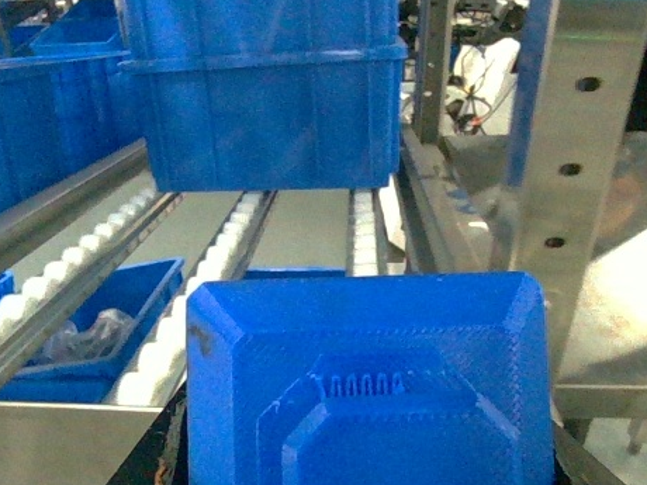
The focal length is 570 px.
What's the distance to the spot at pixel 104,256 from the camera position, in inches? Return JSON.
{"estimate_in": 24.4}
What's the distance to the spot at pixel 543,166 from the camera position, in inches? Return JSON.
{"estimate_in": 13.8}
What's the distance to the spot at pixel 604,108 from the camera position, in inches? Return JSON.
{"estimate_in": 13.0}
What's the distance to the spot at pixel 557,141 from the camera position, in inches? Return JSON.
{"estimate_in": 13.5}
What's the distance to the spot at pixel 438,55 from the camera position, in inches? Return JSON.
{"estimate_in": 38.1}
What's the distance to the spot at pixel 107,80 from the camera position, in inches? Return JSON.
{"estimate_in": 36.5}
